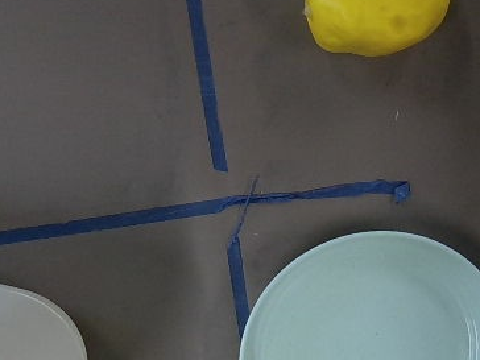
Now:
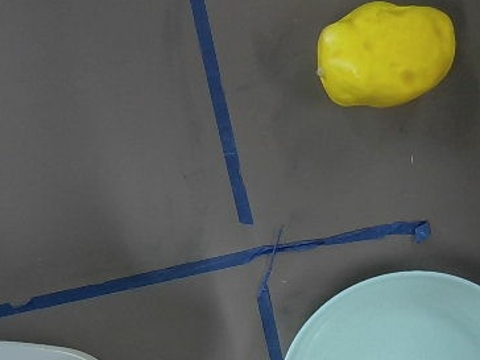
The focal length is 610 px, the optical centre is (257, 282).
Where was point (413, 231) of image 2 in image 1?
[392, 191]
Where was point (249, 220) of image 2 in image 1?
[224, 167]
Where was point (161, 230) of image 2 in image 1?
[130, 171]
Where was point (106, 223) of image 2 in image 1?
[72, 159]
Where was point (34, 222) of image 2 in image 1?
out of view
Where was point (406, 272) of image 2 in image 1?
[382, 232]
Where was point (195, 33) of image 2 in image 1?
out of view
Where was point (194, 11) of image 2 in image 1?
out of view
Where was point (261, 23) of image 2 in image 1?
out of view
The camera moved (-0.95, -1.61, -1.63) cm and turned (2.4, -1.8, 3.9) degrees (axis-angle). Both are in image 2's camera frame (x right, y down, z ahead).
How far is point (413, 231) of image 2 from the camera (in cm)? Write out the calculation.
Same point in image 1: (392, 191)
Lens distortion: small
Without the rotation = (392, 191) rotated by (-2.4, 1.8, -3.9) degrees = (406, 207)
Parallax in y = 207 - 231 = -24 px
Pixels from centre = 207 - 282 = -75 px
Depth = (focal length * move down - pixels from centre * move ahead) / parallax = (610 * (-1.61) - (-75) * (-1.63)) / (-24) = (-982.1 - 122.25) / (-24) = -1104.35 / (-24) = 46.0 cm
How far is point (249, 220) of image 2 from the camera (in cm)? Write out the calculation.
Same point in image 1: (224, 167)
Lens distortion: small
Without the rotation = (224, 167) rotated by (-2.4, 1.8, -3.9) degrees = (237, 195)
Parallax in y = 195 - 220 = -25 px
Pixels from centre = 195 - 282 = -87 px
Depth = (focal length * move down - pixels from centre * move ahead) / parallax = (610 * (-1.61) - (-87) * (-1.63)) / (-25) = (-982.1 - 141.81) / (-25) = -1123.91 / (-25) = 45.0 cm
